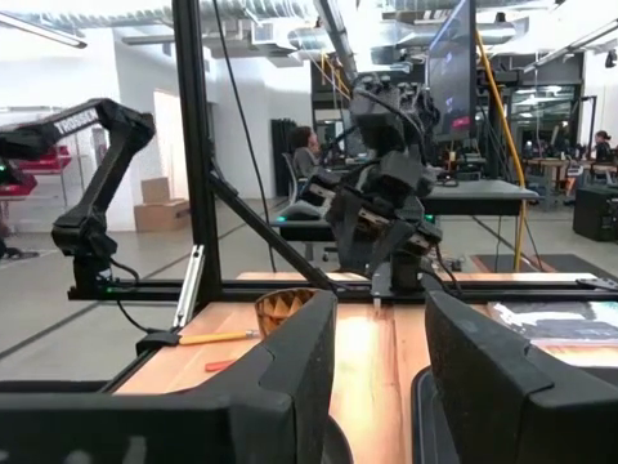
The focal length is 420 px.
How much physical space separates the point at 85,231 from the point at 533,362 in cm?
84.1

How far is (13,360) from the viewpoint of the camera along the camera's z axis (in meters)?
2.578

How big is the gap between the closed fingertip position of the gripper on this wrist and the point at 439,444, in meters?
0.344

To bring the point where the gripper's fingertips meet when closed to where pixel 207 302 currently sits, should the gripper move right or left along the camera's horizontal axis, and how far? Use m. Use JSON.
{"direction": "left", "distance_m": 0.207}

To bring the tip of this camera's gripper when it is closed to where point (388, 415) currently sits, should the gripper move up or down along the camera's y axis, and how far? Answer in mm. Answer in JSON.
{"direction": "down", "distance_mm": 181}

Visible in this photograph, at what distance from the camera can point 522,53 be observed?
506.4 centimetres

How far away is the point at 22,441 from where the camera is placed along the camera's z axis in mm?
39

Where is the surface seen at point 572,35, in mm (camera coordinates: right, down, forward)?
(3210, -2398, 4780)

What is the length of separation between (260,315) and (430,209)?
2.622ft

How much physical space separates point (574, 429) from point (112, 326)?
3296 mm

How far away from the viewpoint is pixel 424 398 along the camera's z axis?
44.4cm

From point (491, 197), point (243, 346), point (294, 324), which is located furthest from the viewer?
point (491, 197)

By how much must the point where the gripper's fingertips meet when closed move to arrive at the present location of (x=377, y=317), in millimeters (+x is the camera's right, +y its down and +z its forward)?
(98, 126, 593)

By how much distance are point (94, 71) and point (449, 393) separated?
5.891 metres

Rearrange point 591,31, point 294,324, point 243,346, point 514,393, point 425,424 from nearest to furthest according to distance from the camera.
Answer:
1. point 514,393
2. point 294,324
3. point 425,424
4. point 243,346
5. point 591,31

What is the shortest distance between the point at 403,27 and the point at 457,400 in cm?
553.4

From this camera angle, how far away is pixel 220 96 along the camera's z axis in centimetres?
554.2

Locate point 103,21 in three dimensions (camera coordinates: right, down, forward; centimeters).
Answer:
(-221.1, -228.6, 471.9)

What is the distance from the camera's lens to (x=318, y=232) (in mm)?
1267

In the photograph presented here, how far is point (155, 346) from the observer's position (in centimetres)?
63.6

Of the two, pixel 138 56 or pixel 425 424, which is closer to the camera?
pixel 425 424

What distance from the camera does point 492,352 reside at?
6.7 cm

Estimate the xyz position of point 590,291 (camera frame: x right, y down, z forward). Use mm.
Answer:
(527, 112, 731)

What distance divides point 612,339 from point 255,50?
554.5 centimetres

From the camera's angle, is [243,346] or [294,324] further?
[243,346]

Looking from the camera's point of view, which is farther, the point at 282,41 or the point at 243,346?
the point at 282,41

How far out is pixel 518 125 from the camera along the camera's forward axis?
5327mm
